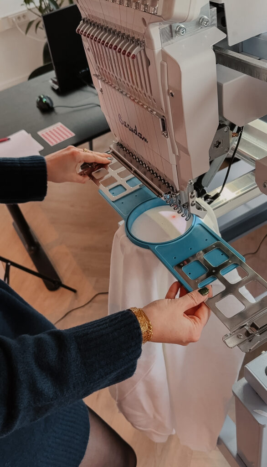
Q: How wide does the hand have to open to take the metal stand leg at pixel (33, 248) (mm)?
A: ~55 mm
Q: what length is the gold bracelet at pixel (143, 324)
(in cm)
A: ~7.1 cm
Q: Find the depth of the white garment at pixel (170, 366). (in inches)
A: ~64.9 in
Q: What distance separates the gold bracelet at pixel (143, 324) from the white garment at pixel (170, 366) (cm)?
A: ~44.0 cm
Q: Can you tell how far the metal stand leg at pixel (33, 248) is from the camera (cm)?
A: ~254.7 cm
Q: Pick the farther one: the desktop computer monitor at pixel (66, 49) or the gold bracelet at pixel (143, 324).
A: the desktop computer monitor
